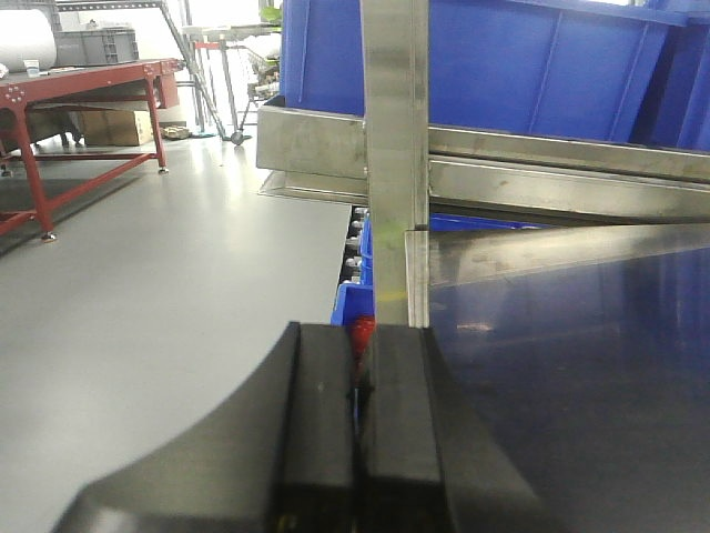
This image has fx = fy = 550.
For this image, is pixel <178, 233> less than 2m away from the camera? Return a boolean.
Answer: False
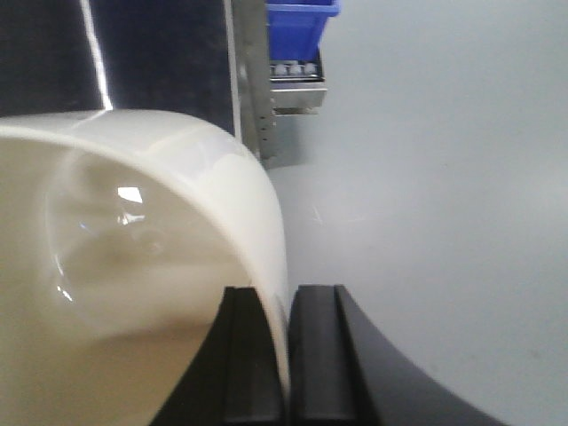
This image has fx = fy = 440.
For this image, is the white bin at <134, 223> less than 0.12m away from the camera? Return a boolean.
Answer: False
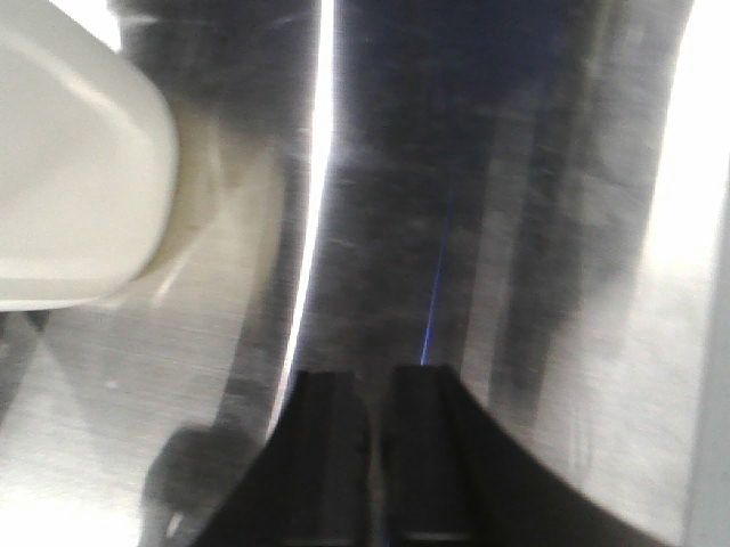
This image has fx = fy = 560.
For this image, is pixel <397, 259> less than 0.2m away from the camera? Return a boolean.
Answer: False
